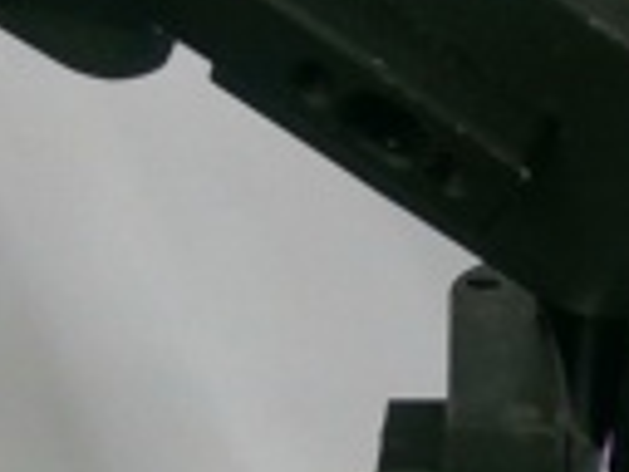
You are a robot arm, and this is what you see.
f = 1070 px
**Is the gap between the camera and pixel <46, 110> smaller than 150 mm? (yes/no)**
no

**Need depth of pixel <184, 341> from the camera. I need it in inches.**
approx. 9.0 in

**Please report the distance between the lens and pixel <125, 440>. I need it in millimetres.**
approx. 221 mm

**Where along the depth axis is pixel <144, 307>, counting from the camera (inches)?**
approx. 9.2 in

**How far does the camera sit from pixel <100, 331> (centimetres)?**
approx. 23.3 cm

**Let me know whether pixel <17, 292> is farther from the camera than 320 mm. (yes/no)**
no

